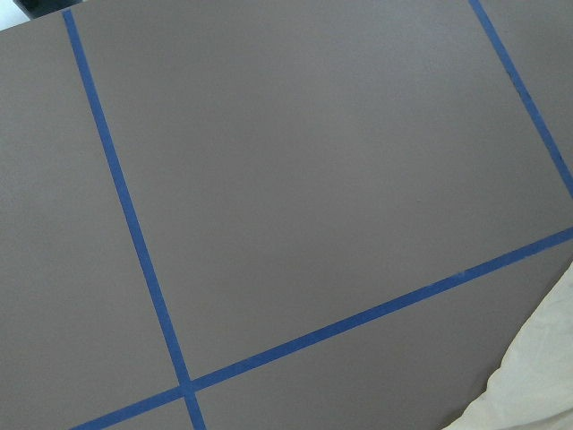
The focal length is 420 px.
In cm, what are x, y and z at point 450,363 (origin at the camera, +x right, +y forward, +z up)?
(14.5, 36.7, -12.9)

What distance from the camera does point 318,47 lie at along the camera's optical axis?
0.421 m

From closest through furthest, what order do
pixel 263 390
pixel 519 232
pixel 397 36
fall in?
1. pixel 263 390
2. pixel 519 232
3. pixel 397 36

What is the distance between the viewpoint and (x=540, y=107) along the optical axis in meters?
0.410

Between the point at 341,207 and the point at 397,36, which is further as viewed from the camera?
the point at 397,36

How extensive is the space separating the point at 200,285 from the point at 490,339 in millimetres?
264

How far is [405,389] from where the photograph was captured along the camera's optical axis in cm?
36.3

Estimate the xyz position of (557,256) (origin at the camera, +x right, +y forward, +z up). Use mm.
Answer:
(250, 384, -36)

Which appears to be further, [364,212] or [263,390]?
[364,212]

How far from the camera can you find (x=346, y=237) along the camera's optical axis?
15.23 inches

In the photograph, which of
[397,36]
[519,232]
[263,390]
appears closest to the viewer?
[263,390]

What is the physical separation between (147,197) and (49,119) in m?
0.127

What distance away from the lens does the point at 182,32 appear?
424 mm

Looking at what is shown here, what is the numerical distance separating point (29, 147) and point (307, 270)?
0.292m

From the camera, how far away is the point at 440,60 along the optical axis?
1.375 feet

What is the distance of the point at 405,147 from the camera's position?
403 mm

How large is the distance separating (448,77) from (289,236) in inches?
8.91

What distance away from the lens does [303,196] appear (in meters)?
0.394

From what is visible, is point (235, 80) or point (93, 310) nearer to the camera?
point (93, 310)

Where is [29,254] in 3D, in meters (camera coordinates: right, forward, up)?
(-0.237, 0.384, -0.034)

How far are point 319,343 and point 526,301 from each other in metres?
0.192

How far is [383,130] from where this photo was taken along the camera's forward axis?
0.406m

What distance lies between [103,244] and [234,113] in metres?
0.175
